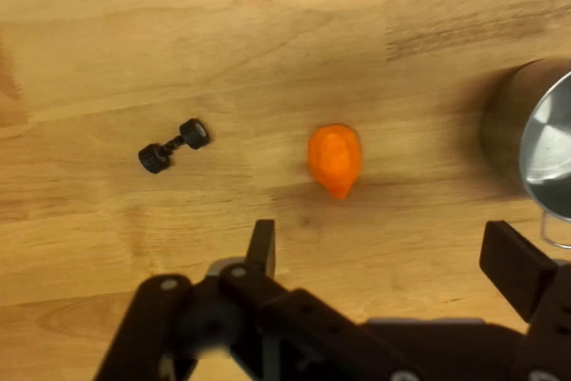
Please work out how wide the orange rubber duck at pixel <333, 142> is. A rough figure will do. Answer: 36mm
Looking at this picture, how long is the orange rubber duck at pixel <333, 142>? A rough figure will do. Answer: 51mm
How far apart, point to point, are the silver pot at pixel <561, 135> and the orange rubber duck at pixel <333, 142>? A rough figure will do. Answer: 161mm
